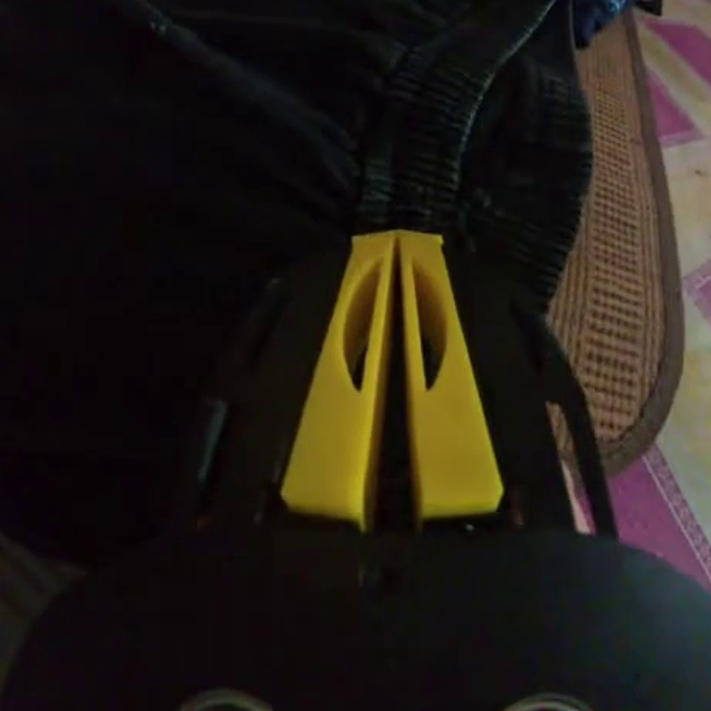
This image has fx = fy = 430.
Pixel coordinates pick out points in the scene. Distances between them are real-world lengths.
Please determine how far apart pixel (134, 211) and pixel (682, 163) are.
=> It's about 19.5 inches.
What's the length of the vector from pixel (578, 348) to pixel (705, 325)?
=> Around 5.9 inches.
I'm checking: pixel (682, 163) further than 5.7 inches from the camera?
=> Yes.
Let me know whether pixel (255, 250) is farther from the camera than 6 inches.
=> Yes.
Which one is closer to the lens, pixel (705, 325) or pixel (138, 267), in this image?
=> Pixel (138, 267) is closest.
Quick one: pixel (578, 348) or pixel (134, 211), which is farther out from the camera?
=> My answer is pixel (578, 348).
